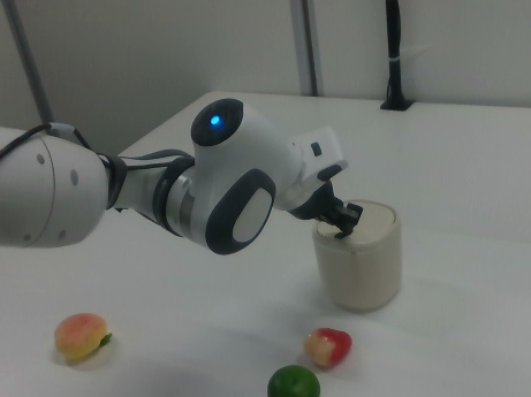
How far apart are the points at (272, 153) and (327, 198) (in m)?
0.152
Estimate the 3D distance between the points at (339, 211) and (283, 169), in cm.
15.1
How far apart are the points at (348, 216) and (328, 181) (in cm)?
6.4
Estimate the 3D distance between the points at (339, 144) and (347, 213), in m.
0.123
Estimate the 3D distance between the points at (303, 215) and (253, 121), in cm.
19.8
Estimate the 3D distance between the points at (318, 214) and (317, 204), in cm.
2.2
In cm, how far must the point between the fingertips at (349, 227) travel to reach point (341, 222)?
5.0
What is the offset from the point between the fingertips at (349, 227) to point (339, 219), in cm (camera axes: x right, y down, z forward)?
-1.9, -1.1, -4.6
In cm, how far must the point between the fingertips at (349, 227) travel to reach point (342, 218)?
5.4
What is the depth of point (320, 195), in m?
0.946
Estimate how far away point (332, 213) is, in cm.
98.9
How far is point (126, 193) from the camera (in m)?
0.837
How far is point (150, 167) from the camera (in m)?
0.861
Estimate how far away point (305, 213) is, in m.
0.956
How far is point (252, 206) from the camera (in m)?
0.822
